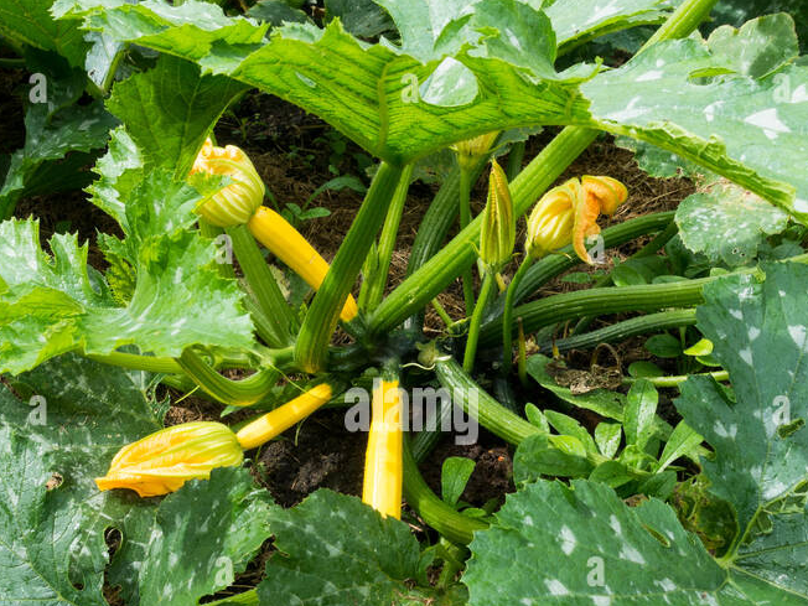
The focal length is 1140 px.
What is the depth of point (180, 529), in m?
1.010
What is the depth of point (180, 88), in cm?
99.7
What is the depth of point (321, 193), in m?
1.600
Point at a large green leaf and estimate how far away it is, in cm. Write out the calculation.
Position in the image: (362, 70)
Endpoints: (57, 6), (570, 98)
Span in the image = √((570 − 57)² + (98 − 6)²) = 521 px
Physical span ≈ 36.0 cm
Distance from the camera = focal length × physical span / span in the image = 1140 × 36.0 / 521 = 78.8 cm
